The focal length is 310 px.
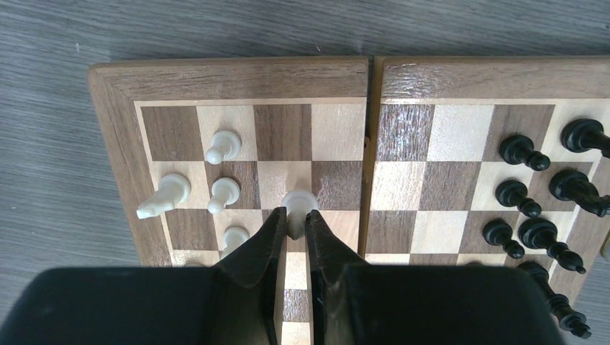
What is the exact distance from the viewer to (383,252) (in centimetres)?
19.3

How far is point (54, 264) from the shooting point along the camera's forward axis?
24.2cm

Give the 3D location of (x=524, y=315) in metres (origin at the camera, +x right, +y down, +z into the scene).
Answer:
(0.022, 0.014, 0.030)

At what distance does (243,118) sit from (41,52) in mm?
128

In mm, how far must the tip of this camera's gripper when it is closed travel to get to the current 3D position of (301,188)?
29

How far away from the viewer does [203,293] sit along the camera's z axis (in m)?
0.032

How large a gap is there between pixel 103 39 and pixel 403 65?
164mm

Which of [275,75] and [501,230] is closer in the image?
[275,75]

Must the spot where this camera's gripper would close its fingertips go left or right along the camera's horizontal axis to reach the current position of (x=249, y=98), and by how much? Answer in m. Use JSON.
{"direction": "left", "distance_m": 0.023}

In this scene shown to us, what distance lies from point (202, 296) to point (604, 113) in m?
0.209

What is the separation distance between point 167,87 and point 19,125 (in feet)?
0.392

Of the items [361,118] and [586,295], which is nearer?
[361,118]

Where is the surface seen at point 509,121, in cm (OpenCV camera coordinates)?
(10.7, -2.8, 15.8)

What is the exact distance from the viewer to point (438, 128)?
16.1cm

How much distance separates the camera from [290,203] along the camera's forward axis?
0.154 m

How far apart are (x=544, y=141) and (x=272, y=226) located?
15.1cm

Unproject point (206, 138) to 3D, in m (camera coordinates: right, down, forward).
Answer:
(-0.051, -0.020, 0.167)

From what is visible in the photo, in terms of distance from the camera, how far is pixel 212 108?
160 mm

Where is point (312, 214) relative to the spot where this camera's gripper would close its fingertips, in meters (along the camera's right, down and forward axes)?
(0.008, -0.002, -0.021)

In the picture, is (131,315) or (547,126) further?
(547,126)

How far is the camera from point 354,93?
153 millimetres

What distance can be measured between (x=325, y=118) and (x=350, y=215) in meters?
0.059

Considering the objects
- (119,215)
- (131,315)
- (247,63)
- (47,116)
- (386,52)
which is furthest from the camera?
(119,215)

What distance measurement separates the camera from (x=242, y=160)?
0.562 feet

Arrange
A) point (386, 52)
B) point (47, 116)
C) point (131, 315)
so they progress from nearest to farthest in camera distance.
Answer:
point (131, 315)
point (386, 52)
point (47, 116)

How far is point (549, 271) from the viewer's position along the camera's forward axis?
19.6 cm

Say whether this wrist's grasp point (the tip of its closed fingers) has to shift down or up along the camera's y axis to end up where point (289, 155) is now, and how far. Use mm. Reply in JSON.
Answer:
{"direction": "up", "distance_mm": 29}
